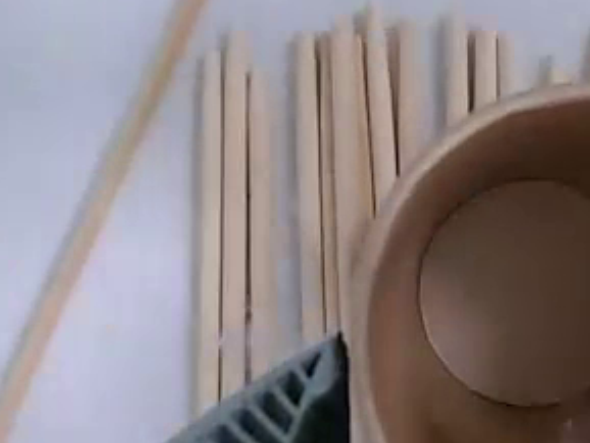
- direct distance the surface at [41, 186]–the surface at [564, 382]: 132 millimetres
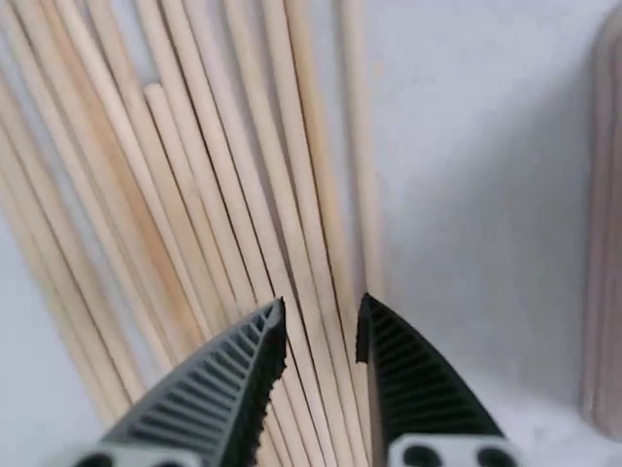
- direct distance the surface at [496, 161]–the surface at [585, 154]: 27 millimetres
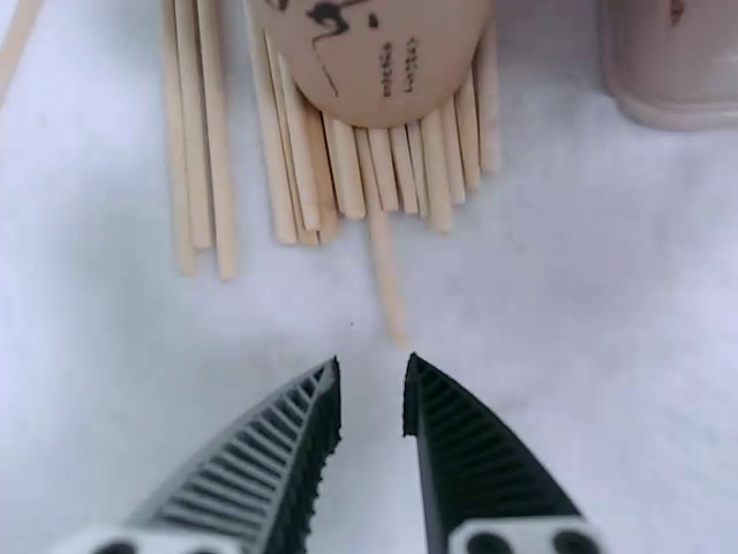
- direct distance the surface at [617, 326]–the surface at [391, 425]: 85 millimetres
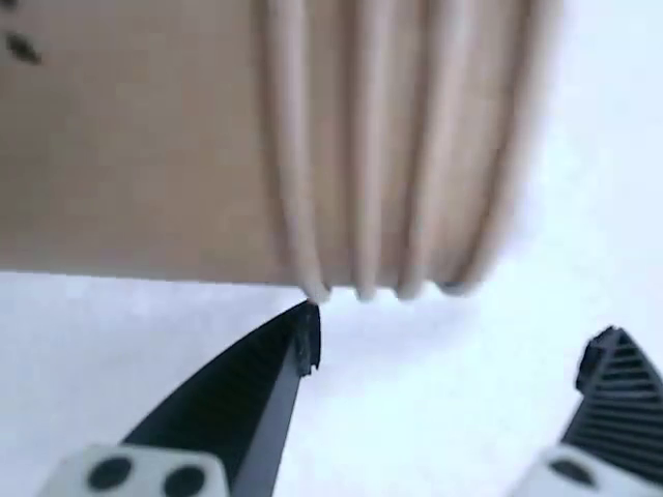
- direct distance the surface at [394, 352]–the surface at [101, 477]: 114 millimetres
